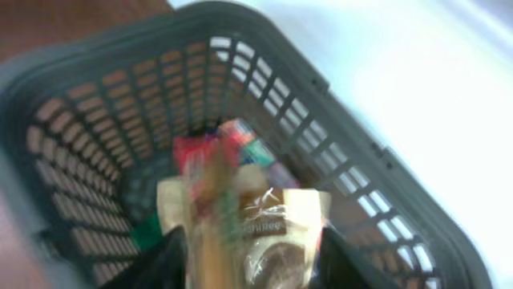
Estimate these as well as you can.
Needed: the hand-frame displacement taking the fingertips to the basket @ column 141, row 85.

14.2cm left, then 0.3cm up, then 25.0cm forward.

